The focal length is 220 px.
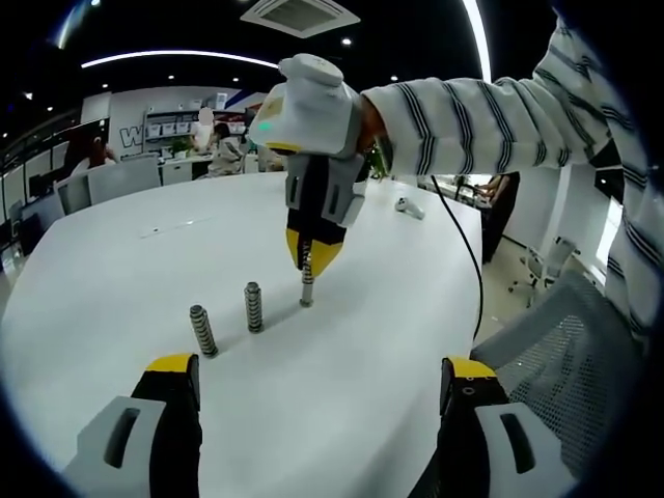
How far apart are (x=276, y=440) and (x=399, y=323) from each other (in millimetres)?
197

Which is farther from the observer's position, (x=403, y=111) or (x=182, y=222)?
(x=182, y=222)

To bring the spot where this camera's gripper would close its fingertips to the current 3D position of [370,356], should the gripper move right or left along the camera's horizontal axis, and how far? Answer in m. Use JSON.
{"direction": "right", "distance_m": 0.042}

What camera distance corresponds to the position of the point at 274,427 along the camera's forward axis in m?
0.129

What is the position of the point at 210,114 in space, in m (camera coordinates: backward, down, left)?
(-3.823, -3.401, 2.754)

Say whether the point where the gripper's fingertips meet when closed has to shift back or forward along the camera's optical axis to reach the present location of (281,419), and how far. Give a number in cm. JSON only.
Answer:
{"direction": "forward", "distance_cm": 2.1}

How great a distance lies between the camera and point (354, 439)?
5.01 inches

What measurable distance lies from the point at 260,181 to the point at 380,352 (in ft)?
3.164

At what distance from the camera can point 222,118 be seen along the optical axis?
14.022ft

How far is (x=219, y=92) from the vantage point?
12.798 ft

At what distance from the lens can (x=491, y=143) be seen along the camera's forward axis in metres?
0.155

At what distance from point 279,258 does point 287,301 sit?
0.107 metres

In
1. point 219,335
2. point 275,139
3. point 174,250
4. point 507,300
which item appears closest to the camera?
point 275,139

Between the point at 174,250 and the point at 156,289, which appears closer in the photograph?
the point at 156,289

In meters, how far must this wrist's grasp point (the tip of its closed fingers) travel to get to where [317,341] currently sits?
0.106

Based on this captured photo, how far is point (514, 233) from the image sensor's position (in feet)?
11.854

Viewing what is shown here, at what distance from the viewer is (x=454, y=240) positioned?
23.51 inches

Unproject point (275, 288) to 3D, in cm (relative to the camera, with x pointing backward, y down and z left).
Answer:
(-28.5, 4.1, 6.8)

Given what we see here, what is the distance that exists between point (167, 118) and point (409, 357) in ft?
19.207

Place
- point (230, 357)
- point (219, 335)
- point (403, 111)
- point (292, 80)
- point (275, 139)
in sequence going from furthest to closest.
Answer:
point (219, 335) → point (230, 357) → point (403, 111) → point (275, 139) → point (292, 80)

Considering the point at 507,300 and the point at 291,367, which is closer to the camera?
the point at 291,367

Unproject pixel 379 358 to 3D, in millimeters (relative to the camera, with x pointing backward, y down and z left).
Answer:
(-206, 104, -54)

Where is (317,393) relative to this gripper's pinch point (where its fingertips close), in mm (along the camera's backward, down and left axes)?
(-48, 59, 11)

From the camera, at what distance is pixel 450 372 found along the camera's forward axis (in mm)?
83

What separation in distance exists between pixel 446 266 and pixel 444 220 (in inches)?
18.62

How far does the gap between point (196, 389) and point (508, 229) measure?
18.446 ft

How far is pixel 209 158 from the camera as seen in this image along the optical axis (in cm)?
249.1
